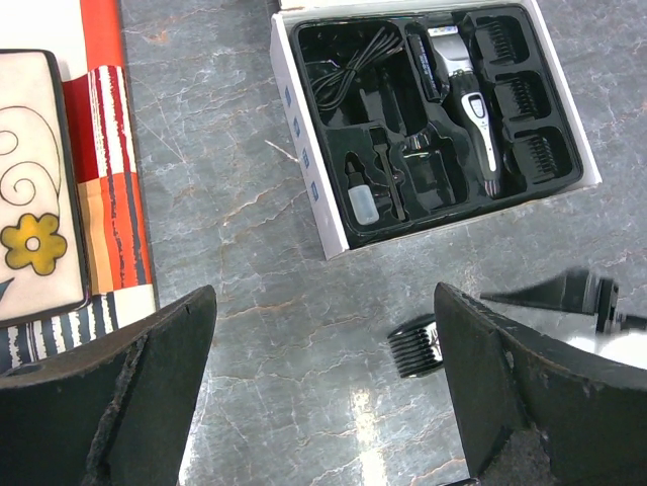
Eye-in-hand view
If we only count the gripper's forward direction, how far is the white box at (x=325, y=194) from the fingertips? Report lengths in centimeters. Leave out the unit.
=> 14.7
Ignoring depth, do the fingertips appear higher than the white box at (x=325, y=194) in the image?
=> no
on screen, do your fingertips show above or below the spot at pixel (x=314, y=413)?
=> above
